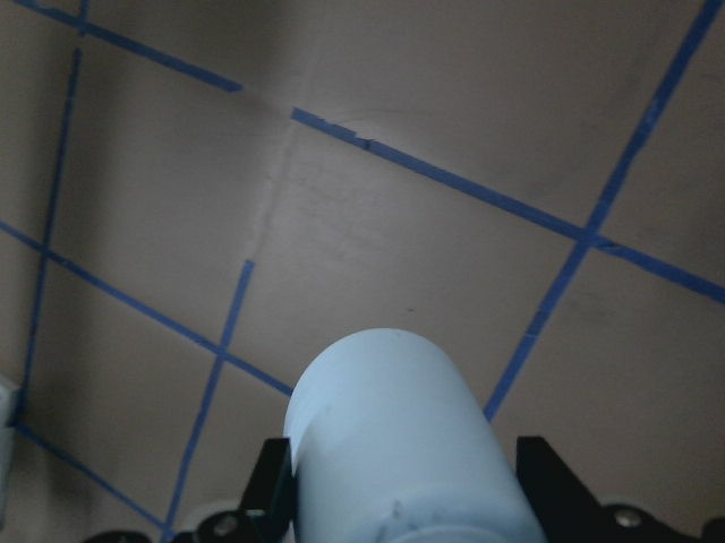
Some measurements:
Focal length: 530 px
Pick the nearer of the point at (187,62) and the point at (588,336).

point at (588,336)

how far is it the point at (80,213) to the point at (187,62)
Give it in cm. Just the number.

20.3

The point at (427,275) nearer to the lens than the point at (80,69)? (Y/N)

Y

What's the depth of the point at (80,213) in this frame, in cm? Just the number.

54.2

How far away does the point at (19,494) sit from the point where this was shot, in cm? Just the number.

69.4

Report the depth value at the point at (50,23). Give it in cm. Just the number.

50.1

